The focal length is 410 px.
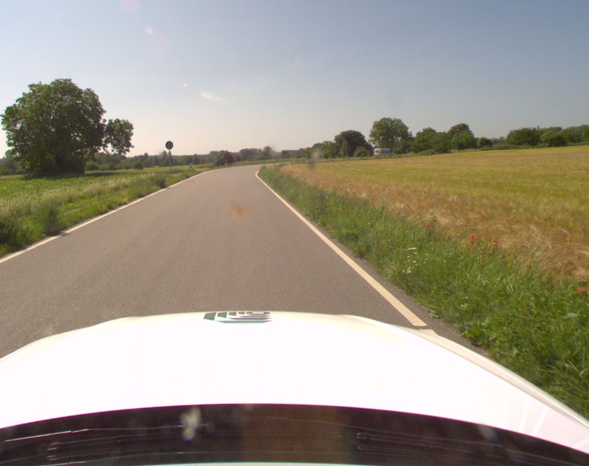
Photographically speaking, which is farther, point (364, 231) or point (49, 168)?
point (49, 168)

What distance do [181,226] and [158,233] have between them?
886 millimetres

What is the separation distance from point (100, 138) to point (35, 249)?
56.7m

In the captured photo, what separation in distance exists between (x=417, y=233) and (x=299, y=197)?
23.9ft

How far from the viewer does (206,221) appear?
10028mm

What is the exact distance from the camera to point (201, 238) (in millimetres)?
7893

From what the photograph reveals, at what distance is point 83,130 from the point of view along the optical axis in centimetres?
5457

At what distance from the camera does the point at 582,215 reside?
8.15m

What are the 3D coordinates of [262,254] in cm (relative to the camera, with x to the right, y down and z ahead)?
(-54, 32, 647)

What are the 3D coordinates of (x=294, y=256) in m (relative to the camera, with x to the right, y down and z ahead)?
(-0.05, 0.34, 6.59)

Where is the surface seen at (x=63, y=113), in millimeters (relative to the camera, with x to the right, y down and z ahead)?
(-31491, -15551, 49344)

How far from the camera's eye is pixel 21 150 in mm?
52786

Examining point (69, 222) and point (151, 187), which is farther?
point (151, 187)

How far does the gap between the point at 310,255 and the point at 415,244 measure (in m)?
1.52

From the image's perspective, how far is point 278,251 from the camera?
691cm

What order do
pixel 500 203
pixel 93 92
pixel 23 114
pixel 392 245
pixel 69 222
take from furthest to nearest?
pixel 93 92
pixel 23 114
pixel 500 203
pixel 69 222
pixel 392 245

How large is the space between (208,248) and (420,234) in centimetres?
335

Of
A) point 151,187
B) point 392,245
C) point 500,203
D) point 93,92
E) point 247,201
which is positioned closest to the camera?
point 392,245

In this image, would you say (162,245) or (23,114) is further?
(23,114)

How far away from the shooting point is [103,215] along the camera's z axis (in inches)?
427

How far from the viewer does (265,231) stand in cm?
867

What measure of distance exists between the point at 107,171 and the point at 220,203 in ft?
145

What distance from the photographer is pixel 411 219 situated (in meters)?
7.69
